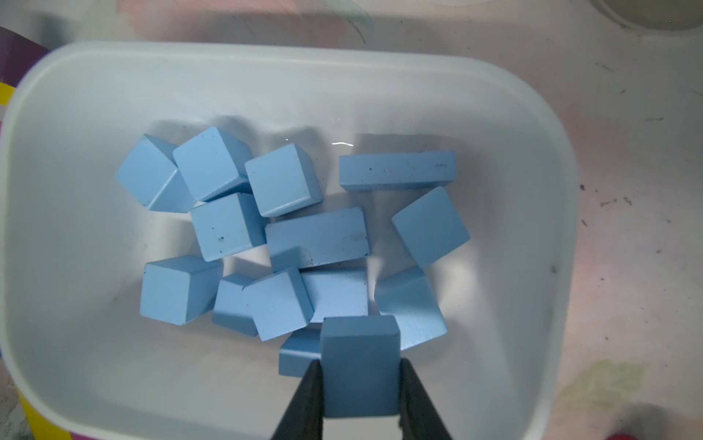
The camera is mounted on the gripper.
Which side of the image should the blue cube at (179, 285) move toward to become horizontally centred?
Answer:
right
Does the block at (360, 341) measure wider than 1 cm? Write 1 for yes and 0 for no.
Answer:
1
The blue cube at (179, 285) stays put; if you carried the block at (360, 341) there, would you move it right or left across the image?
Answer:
left
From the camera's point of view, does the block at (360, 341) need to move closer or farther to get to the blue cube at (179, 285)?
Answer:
farther
